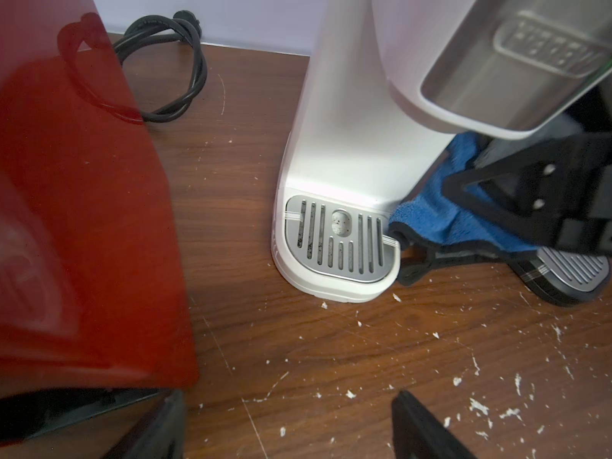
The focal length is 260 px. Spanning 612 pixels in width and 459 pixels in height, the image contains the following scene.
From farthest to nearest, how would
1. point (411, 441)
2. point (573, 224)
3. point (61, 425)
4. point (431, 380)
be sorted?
point (431, 380) > point (573, 224) > point (61, 425) > point (411, 441)

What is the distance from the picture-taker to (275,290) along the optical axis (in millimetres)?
213

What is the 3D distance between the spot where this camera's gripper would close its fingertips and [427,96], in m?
0.110

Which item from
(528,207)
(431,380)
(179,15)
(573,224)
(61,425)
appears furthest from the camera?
(179,15)

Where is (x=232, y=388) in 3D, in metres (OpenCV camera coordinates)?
(-0.051, 0.103, 0.171)

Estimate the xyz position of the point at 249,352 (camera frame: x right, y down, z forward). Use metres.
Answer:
(-0.042, 0.086, 0.185)

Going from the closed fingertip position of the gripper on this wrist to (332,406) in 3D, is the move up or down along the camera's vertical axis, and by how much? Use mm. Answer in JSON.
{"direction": "down", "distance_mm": 66}

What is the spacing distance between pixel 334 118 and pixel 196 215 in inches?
5.49

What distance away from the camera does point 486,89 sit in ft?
0.299

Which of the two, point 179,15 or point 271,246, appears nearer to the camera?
point 271,246

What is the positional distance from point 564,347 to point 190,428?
0.352 m

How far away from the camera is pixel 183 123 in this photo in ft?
0.888

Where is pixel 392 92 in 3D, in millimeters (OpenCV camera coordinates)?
(34, -51, 108)

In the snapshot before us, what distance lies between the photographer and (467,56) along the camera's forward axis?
0.281 ft

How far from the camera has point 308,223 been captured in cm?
22.4

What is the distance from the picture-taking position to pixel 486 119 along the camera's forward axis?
98 millimetres

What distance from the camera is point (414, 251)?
0.250 meters

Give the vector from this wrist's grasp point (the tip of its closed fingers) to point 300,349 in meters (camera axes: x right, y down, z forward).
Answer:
(0.003, 0.033, 0.104)

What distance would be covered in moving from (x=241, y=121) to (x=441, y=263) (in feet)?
0.819

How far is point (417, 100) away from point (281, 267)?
14.9 centimetres

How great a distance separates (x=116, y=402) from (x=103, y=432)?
15 mm

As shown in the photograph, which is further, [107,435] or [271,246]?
[271,246]

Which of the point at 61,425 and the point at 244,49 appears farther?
the point at 244,49

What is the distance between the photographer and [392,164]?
0.219m

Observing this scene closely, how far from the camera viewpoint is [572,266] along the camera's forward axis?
291 millimetres

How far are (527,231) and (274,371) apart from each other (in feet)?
0.655

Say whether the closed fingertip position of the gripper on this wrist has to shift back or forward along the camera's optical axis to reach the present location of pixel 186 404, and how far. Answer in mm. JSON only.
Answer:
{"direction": "forward", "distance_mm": 66}
